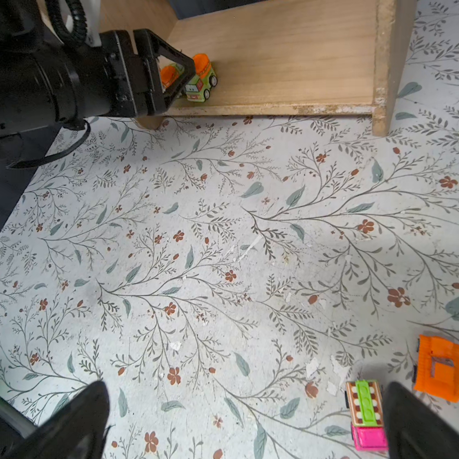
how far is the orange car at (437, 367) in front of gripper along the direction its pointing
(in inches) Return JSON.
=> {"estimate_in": 3.1}
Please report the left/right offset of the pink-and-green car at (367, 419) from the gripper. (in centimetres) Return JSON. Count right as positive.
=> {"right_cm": 9.4}
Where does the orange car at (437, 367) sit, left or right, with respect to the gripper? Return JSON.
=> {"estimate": "right"}
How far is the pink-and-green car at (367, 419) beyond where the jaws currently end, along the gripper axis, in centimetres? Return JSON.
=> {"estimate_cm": 6.6}
